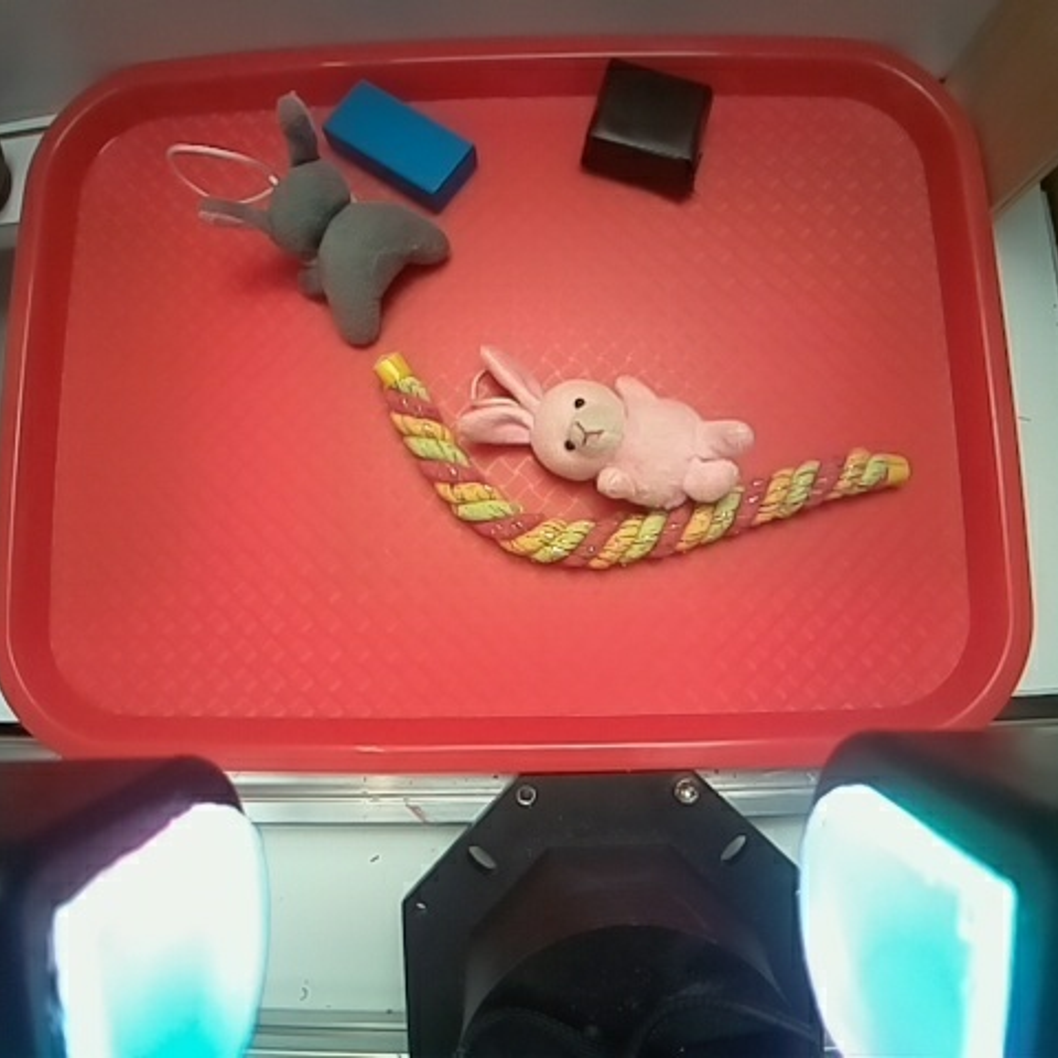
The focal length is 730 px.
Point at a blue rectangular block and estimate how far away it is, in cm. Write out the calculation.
Pixel: (402, 137)
Edge pixels: (338, 106), (464, 184)
Span in the image = sqrt((464 - 338)^2 + (184 - 106)^2) = 148 px
Actual span: about 6.8 cm
Distance from the camera = focal length * actual span / span in the image = 730 * 6.8 / 148 = 33.5 cm
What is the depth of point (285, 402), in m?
0.322
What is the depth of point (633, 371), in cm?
31.7
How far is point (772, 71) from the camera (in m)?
0.320
